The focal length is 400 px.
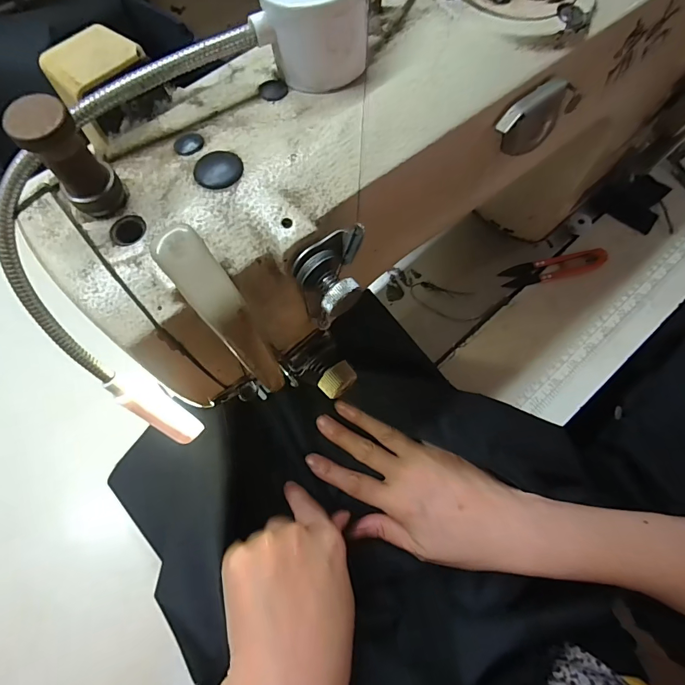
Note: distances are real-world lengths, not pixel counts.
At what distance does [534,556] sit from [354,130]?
0.27 metres

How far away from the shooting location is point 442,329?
0.37m

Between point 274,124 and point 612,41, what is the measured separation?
0.536 feet

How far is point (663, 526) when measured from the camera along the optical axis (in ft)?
0.88

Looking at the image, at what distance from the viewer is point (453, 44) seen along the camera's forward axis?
0.16 m

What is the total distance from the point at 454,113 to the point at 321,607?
9.19 inches

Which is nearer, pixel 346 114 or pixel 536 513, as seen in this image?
pixel 346 114

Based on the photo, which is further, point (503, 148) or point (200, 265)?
point (503, 148)

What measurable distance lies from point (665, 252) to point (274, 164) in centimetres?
43.2

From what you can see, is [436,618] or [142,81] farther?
[436,618]

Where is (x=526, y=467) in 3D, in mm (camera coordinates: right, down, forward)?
(135, 92, 297)

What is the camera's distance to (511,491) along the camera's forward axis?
282 mm

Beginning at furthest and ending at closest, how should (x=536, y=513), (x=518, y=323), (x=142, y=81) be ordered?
(x=518, y=323), (x=536, y=513), (x=142, y=81)

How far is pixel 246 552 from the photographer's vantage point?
21.7 centimetres

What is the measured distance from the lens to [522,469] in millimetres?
293

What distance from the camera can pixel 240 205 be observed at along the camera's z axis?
13.3cm

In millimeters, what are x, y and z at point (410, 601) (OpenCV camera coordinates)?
(47, 180, 282)

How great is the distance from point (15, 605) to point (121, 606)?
3.03 inches

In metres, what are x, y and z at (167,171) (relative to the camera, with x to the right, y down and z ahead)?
(-0.059, -0.058, 0.137)

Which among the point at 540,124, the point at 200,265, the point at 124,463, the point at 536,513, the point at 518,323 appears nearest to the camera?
the point at 200,265

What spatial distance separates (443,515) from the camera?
0.28 meters

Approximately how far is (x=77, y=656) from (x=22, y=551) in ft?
0.30

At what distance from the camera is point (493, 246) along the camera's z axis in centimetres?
40.6
